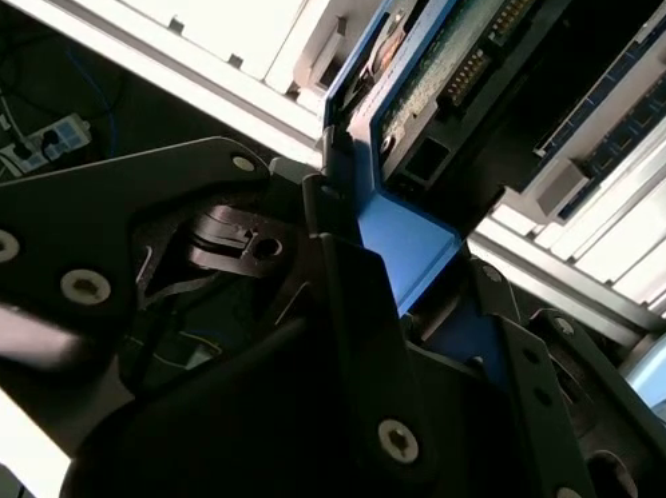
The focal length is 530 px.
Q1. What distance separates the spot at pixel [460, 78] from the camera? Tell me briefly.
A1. Approximately 115 mm.

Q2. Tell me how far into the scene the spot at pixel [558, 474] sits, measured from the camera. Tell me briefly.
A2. Approximately 75 mm.

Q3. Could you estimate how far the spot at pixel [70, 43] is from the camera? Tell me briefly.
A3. About 1107 mm from the camera.

